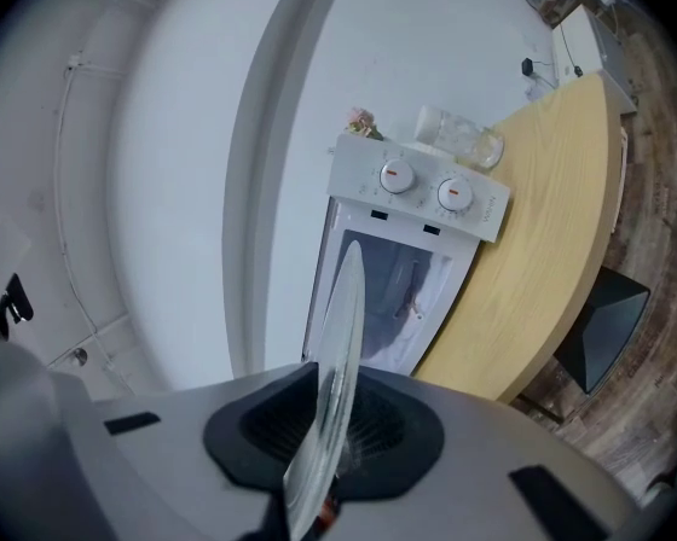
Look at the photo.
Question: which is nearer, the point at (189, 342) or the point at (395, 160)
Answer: the point at (395, 160)

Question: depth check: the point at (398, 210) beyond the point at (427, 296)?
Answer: no

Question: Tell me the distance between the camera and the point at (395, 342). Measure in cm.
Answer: 40.2 centimeters

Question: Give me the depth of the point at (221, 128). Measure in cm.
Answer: 52.5 centimeters

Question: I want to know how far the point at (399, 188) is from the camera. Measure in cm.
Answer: 19.6 centimeters

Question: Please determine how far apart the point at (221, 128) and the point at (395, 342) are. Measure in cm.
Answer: 92.8 centimeters

